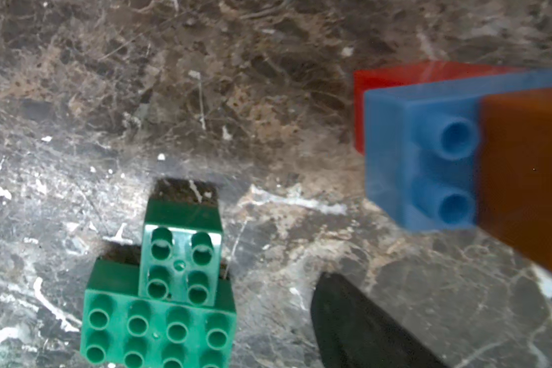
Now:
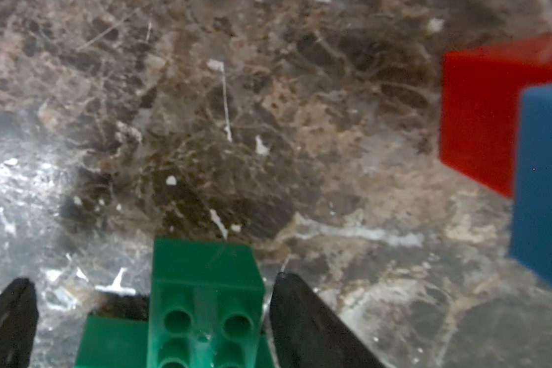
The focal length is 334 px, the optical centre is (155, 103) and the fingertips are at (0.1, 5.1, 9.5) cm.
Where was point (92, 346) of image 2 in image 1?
[99, 279]
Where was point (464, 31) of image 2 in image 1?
[368, 57]
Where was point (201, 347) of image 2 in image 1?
[177, 274]
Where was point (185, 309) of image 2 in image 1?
[166, 242]
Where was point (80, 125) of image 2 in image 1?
[97, 114]
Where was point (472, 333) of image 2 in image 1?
[388, 286]
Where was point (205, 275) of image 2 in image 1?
[182, 222]
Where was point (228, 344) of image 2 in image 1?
[197, 272]
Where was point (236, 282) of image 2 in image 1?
[205, 227]
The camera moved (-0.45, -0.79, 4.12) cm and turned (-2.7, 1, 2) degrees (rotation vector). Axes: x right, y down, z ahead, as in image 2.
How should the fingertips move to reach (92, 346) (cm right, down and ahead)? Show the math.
Match in image 1: (99, 279)
Lens distortion: small
With the camera's turn undone = (99, 279) rotated by (2.7, -1, -2) degrees = (100, 262)
Parallax in y = 262 - 346 = -84 px
Pixels from centre = 262 - 103 = 159 px
Depth = (focal length · move down - pixels from centre · move ahead) / parallax = (334 · (-0.79) - 159 · 4.12) / (-84) = (-263.86 - 655.08) / (-84) = -918.94 / (-84) = 10.9 cm
Right of the camera ≈ -2.1 cm
Down from the camera ≈ 7.4 cm
From the fingertips = (right, down, depth) - fingertips = (-2.1, 7.4, 10.9) - (0.1, 5.1, 9.5) = (-2.2, 2.3, 1.4) cm
Would the fingertips close on that exact spot? no
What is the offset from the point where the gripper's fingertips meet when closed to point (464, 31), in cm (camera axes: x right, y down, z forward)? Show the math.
Match in image 1: (368, 57)
Lens distortion: small
With the camera's turn undone = (368, 57) rotated by (2.7, -1, -2) degrees = (360, 34)
Parallax in x = 360 - 464 = -104 px
Pixels from centre = 360 - 155 = 205 px
Depth = (focal length · move right - pixels from centre · move ahead) / parallax = (334 · (-0.45) - 205 · 4.12) / (-104) = (-150.3 - 844.6) / (-104) = -994.9 / (-104) = 9.6 cm
Right of the camera ≈ 8.9 cm
Down from the camera ≈ -1.9 cm
From the fingertips = (right, down, depth) - fingertips = (8.9, -1.9, 9.6) - (0.1, 5.1, 9.5) = (8.8, -7.0, 0.1) cm
Would the fingertips close on that exact spot? no
